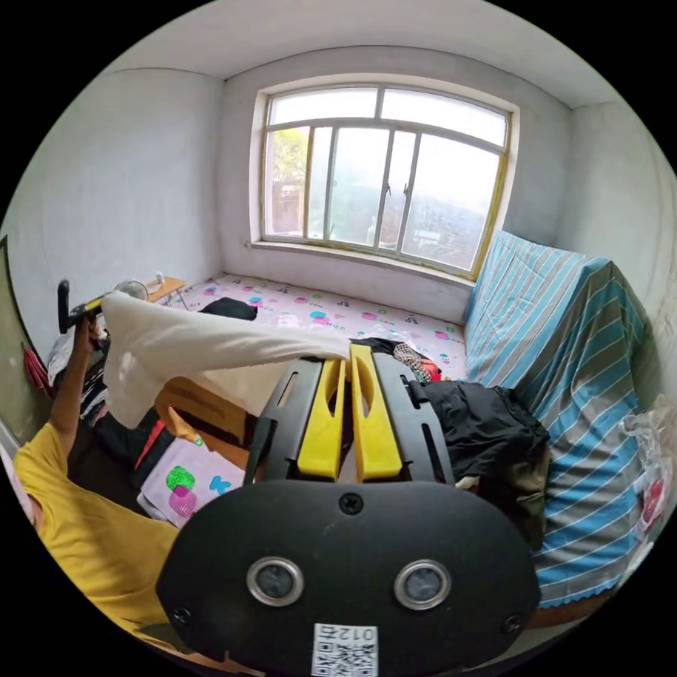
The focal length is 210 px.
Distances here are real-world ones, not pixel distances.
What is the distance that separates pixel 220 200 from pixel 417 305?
2460 mm

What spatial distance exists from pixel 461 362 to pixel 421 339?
36.2cm

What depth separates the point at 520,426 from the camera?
0.437 m

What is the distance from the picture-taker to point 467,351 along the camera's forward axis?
4.477ft

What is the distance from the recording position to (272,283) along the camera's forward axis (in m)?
2.239

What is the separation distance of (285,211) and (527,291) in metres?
2.263

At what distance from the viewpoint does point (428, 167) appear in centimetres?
134.7

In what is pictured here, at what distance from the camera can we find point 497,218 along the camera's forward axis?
1.292 meters

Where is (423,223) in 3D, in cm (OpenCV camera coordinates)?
(77.9, -106.4, 165.1)

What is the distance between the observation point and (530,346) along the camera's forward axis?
65.3cm

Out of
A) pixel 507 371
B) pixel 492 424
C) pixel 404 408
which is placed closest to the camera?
pixel 404 408

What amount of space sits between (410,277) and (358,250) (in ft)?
1.915

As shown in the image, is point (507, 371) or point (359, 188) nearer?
point (507, 371)

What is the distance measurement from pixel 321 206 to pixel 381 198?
60.4 centimetres

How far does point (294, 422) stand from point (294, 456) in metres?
0.013

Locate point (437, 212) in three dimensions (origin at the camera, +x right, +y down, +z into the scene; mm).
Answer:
(889, -1145, 1549)

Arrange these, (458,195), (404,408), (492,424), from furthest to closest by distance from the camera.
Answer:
(458,195) → (492,424) → (404,408)

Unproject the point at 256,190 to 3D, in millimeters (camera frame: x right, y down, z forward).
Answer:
(-882, -1563, 1780)

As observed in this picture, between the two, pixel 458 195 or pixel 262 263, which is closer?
pixel 458 195

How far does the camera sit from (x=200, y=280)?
2108mm

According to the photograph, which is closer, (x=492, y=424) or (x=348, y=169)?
(x=492, y=424)

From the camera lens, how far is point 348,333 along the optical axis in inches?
61.64

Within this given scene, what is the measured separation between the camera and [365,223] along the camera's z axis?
183.1cm
